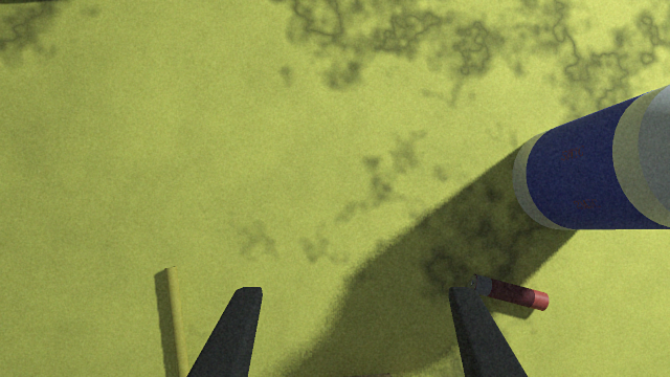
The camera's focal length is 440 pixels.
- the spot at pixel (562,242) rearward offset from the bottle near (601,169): 7.3 centimeters.
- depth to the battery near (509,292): 24.7 centimeters.
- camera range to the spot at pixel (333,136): 25.4 centimeters.
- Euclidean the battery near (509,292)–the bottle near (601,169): 8.8 centimeters.
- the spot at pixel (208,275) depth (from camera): 23.8 centimeters.
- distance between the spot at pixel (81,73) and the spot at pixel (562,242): 29.0 centimeters.
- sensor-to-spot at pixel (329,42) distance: 25.9 centimeters.
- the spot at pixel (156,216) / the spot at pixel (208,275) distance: 4.2 centimeters.
